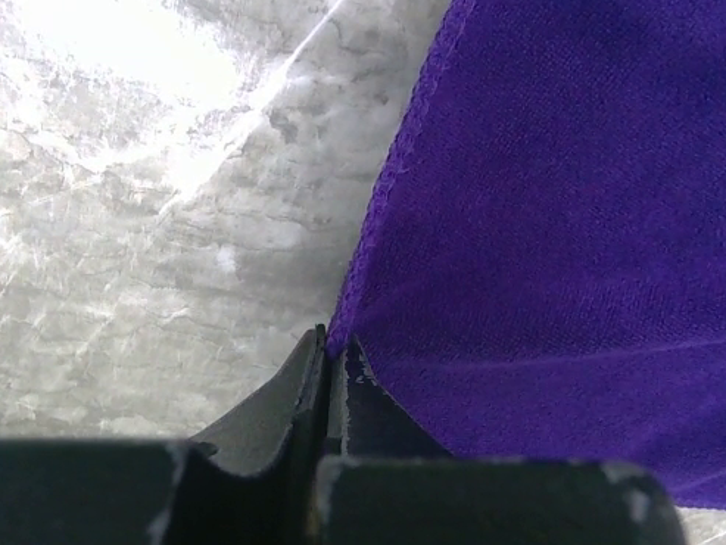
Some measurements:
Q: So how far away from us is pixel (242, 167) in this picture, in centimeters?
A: About 14.5 cm
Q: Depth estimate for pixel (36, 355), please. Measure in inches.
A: About 6.7 in
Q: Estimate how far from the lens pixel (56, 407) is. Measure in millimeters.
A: About 182 mm
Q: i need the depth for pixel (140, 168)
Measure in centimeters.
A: About 14.3 cm
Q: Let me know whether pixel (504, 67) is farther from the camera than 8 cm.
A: Yes
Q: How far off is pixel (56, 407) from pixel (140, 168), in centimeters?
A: About 9.0 cm
